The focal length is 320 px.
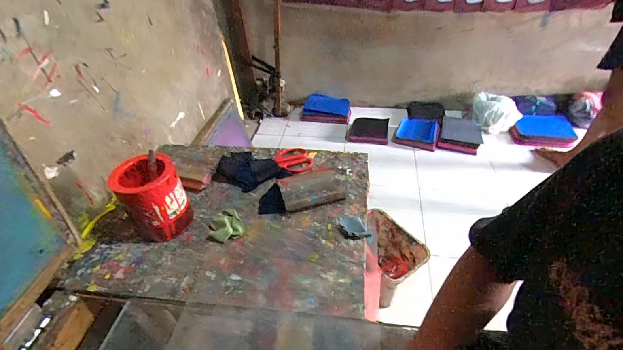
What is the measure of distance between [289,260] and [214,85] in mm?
850

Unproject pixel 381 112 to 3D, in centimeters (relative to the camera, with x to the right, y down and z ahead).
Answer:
(48.7, -43.3, 221.6)

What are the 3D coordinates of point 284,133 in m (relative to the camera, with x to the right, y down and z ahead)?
(-0.185, -0.281, 2.156)

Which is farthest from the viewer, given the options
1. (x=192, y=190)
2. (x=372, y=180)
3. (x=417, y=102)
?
(x=417, y=102)

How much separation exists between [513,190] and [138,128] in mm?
1818

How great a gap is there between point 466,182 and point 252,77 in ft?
5.009

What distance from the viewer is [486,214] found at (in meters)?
1.617

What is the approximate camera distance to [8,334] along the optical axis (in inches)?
17.60

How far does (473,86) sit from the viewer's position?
2.107m

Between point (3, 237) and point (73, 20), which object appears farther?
point (73, 20)

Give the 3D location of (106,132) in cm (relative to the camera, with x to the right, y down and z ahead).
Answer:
(-45.4, -9.5, 70.4)

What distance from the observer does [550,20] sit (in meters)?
1.903

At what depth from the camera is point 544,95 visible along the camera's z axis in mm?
2094

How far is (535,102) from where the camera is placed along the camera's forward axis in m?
2.080

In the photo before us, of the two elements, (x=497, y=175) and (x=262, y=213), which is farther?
(x=497, y=175)

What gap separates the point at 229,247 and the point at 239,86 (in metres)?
1.633

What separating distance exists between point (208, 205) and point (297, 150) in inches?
10.05

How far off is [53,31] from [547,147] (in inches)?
88.70

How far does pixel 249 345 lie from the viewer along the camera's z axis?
470 mm

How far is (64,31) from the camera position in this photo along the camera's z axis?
1.960 feet

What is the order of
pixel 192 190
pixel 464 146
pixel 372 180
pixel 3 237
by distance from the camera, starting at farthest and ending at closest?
pixel 464 146 → pixel 372 180 → pixel 192 190 → pixel 3 237

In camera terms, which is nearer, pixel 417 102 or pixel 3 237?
pixel 3 237

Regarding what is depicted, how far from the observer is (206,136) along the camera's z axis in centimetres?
109.3
